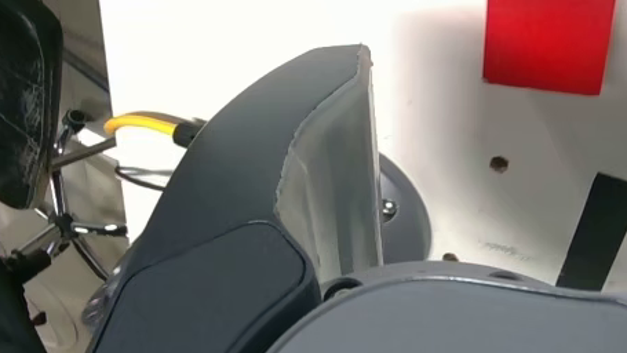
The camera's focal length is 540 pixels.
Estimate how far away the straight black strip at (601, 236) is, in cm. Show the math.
Actual size ≈ 2.0 cm
Edges: (577, 227), (621, 244)
Size in the image = √((621 − 577)² + (244 − 227)²) = 47 px
Depth = focal length × actual size ÷ size in the image = 540 × 2.0 ÷ 47 = 23.0 cm
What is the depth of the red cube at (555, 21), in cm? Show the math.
Actual size ≈ 3.9 cm
Edges: (487, 15), (611, 26)
Size in the image = √((611 − 487)² + (26 − 15)²) = 124 px
Depth = focal length × actual size ÷ size in the image = 540 × 3.9 ÷ 124 = 17.0 cm
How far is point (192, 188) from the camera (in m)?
0.08
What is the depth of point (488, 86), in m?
0.24
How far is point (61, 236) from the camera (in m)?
1.55
